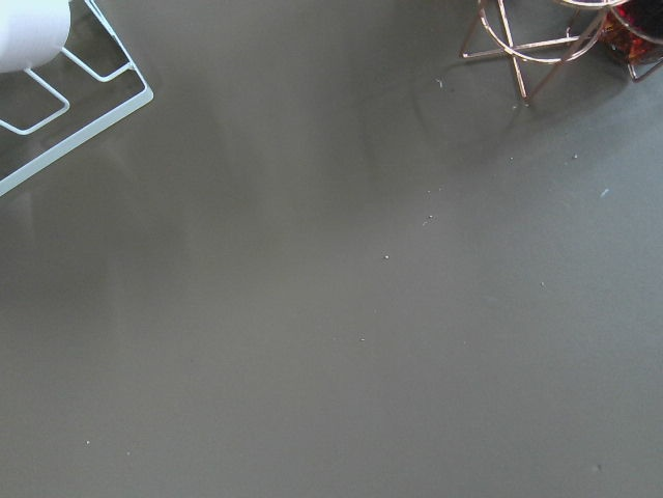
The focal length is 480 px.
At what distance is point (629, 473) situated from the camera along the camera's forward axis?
33.8cm

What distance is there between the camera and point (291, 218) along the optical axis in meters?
0.369

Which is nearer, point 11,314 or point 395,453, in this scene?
point 395,453

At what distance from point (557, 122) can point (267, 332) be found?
0.908ft

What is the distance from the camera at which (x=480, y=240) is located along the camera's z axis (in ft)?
1.195

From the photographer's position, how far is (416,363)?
350 mm

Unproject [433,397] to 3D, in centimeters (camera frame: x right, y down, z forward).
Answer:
(7.3, 10.5, 34.6)

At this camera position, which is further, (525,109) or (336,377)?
(525,109)

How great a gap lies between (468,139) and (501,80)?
0.057 meters

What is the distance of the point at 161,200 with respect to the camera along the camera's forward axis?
37.5cm

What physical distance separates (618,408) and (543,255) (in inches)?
4.73

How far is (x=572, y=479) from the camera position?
1.107 feet

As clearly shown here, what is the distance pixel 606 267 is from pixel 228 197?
291 millimetres

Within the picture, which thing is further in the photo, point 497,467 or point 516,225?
point 516,225

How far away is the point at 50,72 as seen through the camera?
0.391 meters

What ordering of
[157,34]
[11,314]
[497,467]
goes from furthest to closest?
[157,34] > [11,314] > [497,467]

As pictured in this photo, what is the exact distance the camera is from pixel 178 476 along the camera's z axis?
0.341m

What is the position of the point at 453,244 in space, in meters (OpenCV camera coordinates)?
(0.091, -0.006, 0.364)

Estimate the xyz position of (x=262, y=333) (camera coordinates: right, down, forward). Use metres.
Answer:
(-0.051, 0.060, 0.355)

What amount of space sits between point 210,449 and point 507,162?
30.7 centimetres

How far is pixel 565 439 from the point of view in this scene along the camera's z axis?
342 millimetres

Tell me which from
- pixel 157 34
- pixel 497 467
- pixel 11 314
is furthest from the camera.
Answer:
pixel 157 34

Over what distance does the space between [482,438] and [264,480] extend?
0.157 m
